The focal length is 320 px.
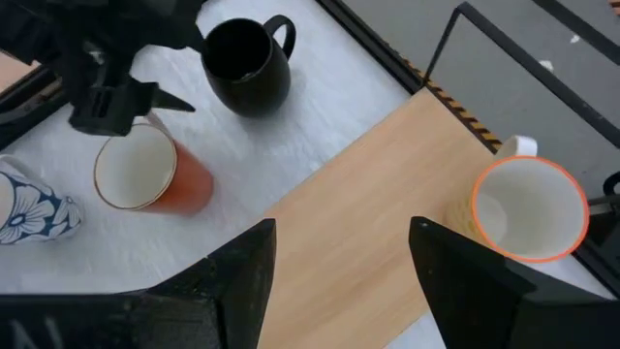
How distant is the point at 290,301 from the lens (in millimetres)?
346

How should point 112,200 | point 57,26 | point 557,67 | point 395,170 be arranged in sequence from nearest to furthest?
point 57,26, point 112,200, point 395,170, point 557,67

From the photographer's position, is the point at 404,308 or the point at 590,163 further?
the point at 590,163

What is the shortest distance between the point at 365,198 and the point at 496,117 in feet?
3.892

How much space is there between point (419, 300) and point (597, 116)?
8.84 inches

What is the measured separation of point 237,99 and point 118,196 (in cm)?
16.8

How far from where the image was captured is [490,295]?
65 millimetres

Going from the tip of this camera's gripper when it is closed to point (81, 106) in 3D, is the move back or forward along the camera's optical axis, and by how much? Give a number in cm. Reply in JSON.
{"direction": "forward", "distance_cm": 12.8}

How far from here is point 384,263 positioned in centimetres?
34.5

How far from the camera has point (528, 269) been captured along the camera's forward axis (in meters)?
0.067

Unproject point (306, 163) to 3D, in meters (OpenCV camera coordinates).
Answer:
(-0.006, -0.019, 0.429)

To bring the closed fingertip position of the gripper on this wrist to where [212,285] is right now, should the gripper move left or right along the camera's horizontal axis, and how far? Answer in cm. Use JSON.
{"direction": "left", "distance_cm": 3.0}

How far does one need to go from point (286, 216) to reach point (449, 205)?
18.7 centimetres

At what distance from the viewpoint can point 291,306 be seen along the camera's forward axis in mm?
345

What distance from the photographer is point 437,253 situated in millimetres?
86

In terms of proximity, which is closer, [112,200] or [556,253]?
[556,253]

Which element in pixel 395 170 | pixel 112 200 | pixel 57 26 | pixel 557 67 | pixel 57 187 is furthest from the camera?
pixel 557 67

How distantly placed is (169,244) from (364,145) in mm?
291

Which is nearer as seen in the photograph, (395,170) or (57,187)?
(395,170)

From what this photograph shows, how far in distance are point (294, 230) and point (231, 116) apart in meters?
0.203

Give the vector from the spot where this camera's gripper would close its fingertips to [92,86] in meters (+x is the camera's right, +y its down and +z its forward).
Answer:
(-0.178, -0.088, 0.128)

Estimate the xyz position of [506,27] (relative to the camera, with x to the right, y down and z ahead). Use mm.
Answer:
(863, -662, 1372)

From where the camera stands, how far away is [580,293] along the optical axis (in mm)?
59

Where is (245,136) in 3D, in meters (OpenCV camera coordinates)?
(-0.094, -0.058, 0.449)

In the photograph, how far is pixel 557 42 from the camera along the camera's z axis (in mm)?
1328

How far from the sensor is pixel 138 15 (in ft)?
0.762

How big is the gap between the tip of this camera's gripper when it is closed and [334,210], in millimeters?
257
